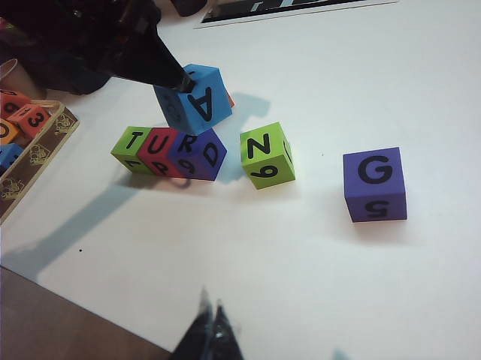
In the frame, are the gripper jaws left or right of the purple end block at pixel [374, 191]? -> left
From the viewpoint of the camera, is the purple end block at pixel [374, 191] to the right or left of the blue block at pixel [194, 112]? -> right
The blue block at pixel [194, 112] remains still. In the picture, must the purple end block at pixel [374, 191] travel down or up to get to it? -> up
